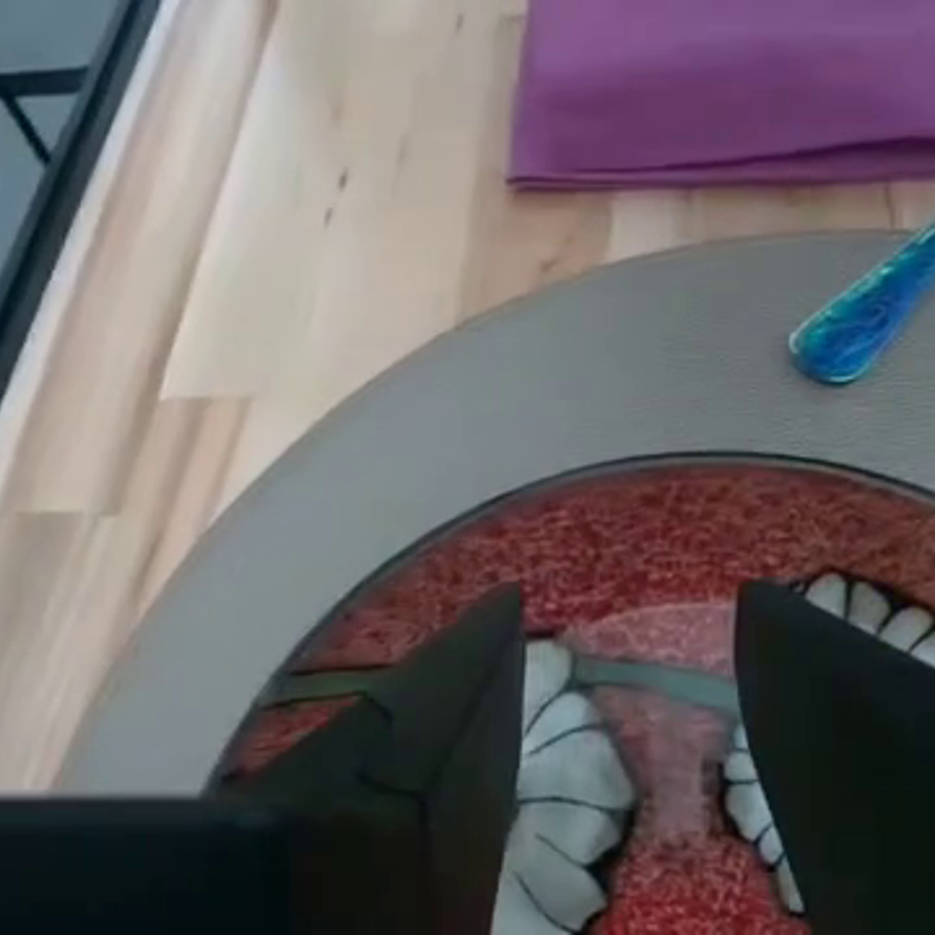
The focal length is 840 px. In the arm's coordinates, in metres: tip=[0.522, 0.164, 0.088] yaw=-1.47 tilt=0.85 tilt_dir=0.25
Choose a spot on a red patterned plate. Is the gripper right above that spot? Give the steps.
Red patterned plate: at (697, 531)
Where the gripper would land: (658, 728)
Offset right in the picture ≈ 0.011 m
Offset up in the picture ≈ 0.039 m
Picture right, in the arm's axes = (cos(yaw), sin(yaw)) = (cos(-1.47), sin(-1.47)) = (0.101, -0.995)
Picture up, in the arm's axes = (-sin(yaw), cos(yaw)) = (0.995, 0.101)
Move = offset right · picture right + offset up · picture up = 0.011 · (0.101, -0.995) + 0.039 · (0.995, 0.101) = (0.040, -0.007) m
Goal = tip + move = (0.522, 0.164) + (0.040, -0.007) = (0.562, 0.157) m
Length of the move = √(0.040² + (-0.007)²) = 0.041 m
Lined up (within 0.02 m)? 0.041 ≥ 0.02, so no
